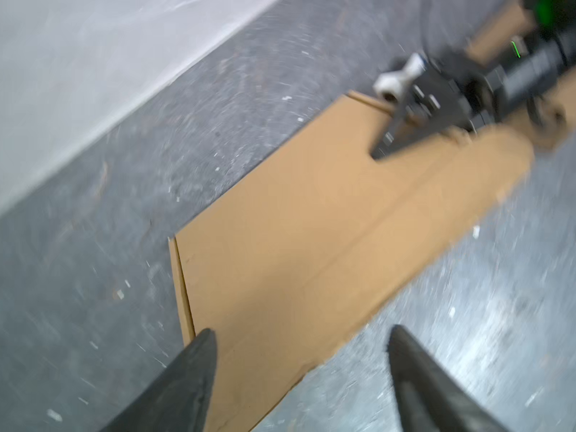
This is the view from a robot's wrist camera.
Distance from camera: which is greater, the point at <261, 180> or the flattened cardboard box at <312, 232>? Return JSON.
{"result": "point at <261, 180>"}

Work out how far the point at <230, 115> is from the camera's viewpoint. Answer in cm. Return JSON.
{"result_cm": 42}

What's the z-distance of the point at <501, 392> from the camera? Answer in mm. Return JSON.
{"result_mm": 235}

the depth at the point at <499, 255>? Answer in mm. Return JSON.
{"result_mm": 274}

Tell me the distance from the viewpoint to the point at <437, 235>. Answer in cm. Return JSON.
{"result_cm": 16}

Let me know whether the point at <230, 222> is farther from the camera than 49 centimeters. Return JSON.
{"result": false}

